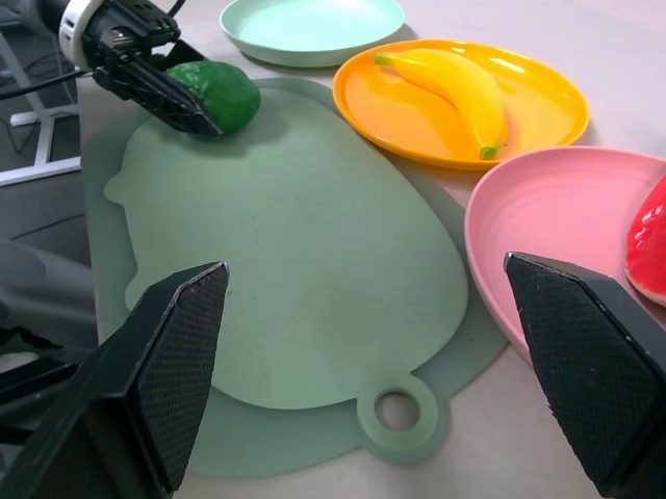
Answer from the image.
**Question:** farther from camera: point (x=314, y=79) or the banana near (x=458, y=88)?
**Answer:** Point (x=314, y=79).

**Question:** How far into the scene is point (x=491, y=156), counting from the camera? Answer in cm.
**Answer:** Approximately 28.3 cm.

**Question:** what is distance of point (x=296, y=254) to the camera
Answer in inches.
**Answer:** Approximately 9.2 in.

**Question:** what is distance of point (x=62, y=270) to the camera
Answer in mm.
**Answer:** Approximately 455 mm.

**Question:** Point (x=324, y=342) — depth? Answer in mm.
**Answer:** Approximately 195 mm.

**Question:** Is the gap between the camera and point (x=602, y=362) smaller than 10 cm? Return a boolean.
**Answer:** True

